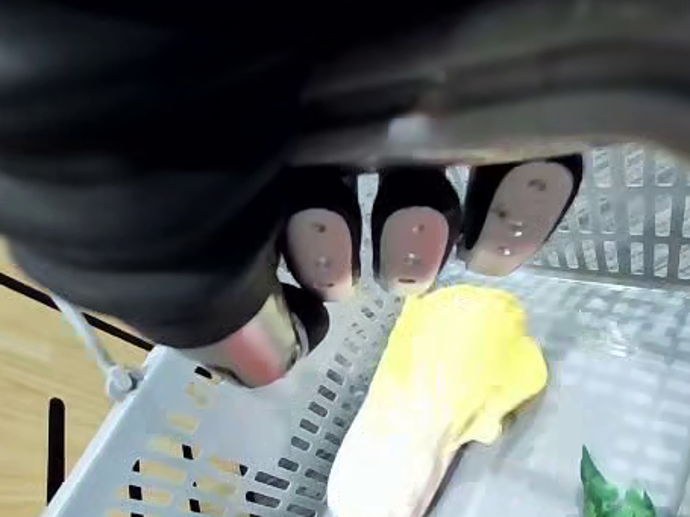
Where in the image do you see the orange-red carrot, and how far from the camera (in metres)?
This photo doesn't show any orange-red carrot.
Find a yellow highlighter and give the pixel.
I can't tell, because I don't see any yellow highlighter.
Find the depth of pixel (111, 47). No need to be exact.
0.05 meters
what is distance of pixel (590, 261) to the camera
No need to be exact.
0.28 meters
Point to the pale napa cabbage, then give the depth in metres.
(439, 396), 0.27 meters
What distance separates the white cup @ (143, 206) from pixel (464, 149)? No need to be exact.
I don't see a white cup.
Estimate the camera's range to the basket @ (205, 501). No need to be exact.
0.23 meters
